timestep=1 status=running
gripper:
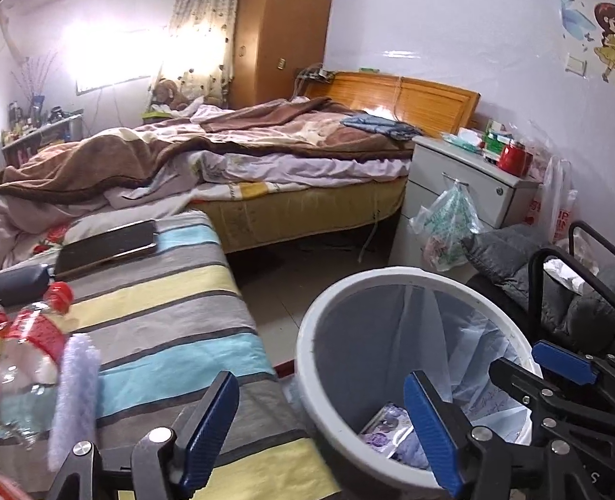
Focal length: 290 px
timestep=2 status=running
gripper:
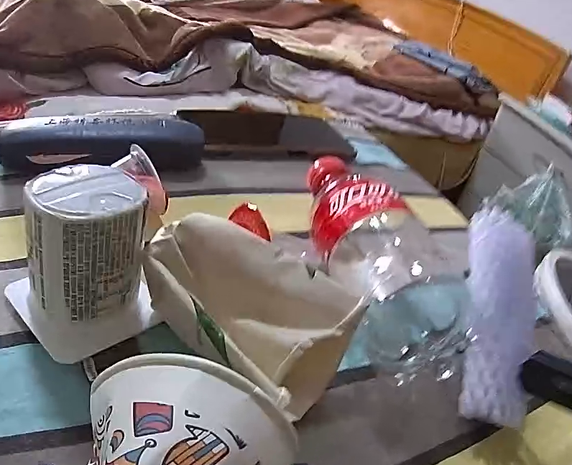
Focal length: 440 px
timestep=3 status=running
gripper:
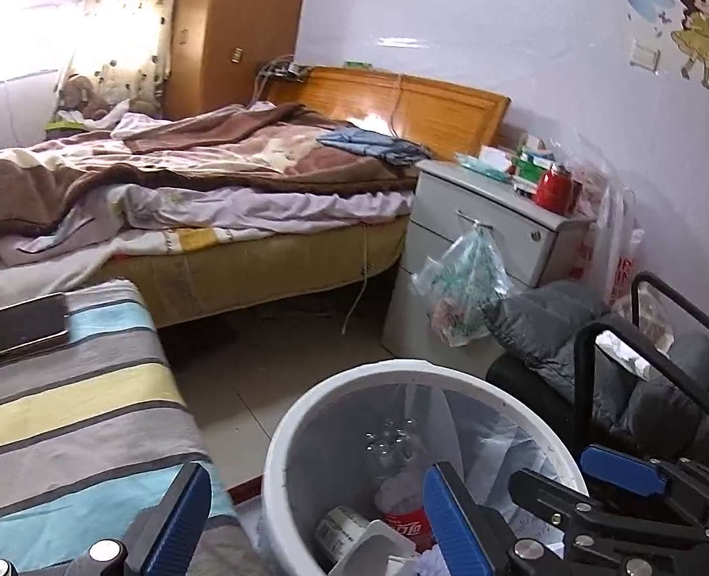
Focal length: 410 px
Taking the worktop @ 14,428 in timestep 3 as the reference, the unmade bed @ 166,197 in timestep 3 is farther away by 0.61 m.
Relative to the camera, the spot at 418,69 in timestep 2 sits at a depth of 1.20 m.
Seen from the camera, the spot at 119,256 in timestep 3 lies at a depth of 0.67 m.
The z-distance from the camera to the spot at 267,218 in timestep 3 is 0.89 m.
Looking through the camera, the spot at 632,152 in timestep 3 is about 0.94 m away.
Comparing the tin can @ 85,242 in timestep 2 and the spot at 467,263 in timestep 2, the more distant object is the spot at 467,263 in timestep 2.
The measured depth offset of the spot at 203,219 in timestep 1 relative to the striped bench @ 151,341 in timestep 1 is 0.19 m.
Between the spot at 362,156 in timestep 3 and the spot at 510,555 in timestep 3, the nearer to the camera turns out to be the spot at 510,555 in timestep 3.
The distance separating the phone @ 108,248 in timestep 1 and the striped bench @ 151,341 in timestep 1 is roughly 0.18 m.
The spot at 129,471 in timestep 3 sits 0.20 m from the camera.
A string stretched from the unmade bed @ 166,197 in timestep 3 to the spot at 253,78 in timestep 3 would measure 1.55 m.
